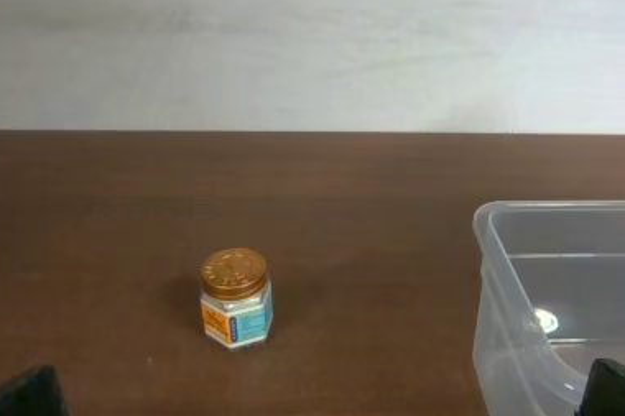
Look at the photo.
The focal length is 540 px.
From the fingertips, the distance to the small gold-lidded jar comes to 231 mm.
